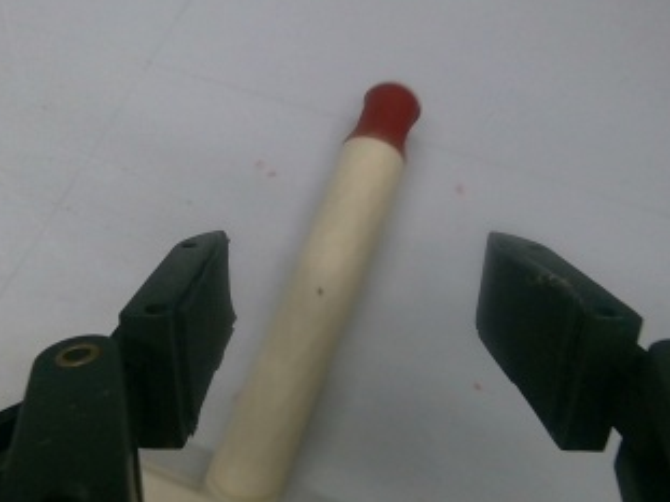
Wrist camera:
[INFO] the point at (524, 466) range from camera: 13.8 centimeters
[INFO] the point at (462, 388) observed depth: 14.5 centimeters
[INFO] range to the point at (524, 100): 19.2 centimeters
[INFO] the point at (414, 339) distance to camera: 15.0 centimeters
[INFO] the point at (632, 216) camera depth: 17.5 centimeters
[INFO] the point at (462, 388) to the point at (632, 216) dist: 9.4 centimeters
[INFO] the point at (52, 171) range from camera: 16.1 centimeters
